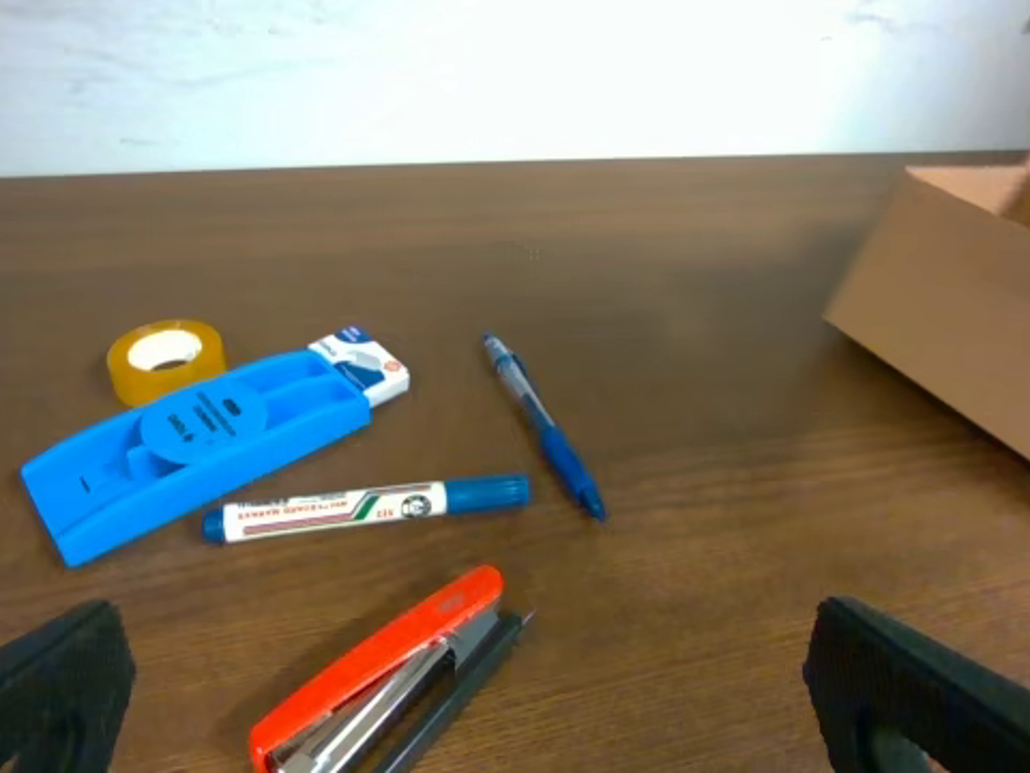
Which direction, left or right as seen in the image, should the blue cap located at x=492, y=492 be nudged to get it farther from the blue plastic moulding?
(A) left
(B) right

B

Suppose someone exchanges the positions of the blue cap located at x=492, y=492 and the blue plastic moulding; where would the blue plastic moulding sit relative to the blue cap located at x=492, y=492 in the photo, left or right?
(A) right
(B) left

A

